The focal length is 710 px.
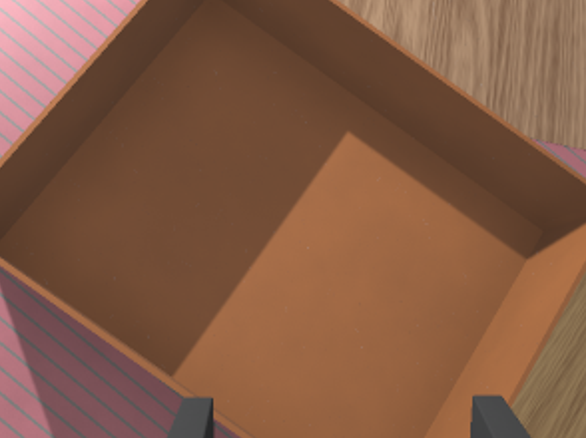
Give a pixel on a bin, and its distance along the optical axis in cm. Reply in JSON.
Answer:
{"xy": [295, 229], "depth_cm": 41.2}

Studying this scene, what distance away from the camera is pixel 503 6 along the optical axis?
1.539ft

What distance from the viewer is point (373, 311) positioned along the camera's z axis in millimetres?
410

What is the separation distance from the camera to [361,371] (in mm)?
402

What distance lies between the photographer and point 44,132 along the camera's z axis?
339 mm

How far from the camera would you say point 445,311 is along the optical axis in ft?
1.369

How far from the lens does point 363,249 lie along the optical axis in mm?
417

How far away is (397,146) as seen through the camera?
433 mm

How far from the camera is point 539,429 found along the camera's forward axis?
1.231 metres
